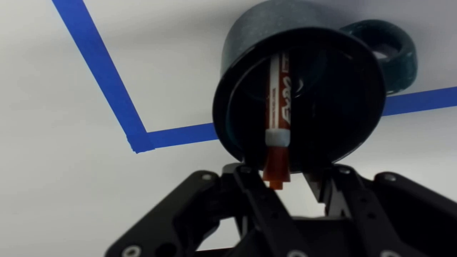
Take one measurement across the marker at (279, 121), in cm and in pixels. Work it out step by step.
Real size ≈ 1.6 cm
Edges: (266, 121), (290, 121)
Size in pixels = 290 - 266 = 24 px
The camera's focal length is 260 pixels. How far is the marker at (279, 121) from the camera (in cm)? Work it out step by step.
Depth = focal length × real size / size in pixels = 260 × 1.6 / 24 = 17.3 cm
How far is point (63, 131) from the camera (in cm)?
28.5
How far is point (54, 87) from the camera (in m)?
0.252
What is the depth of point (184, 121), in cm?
27.9
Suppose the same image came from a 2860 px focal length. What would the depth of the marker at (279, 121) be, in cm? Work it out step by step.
Depth = focal length × real size / size in pixels = 2860 × 1.6 / 24 = 190.7 cm
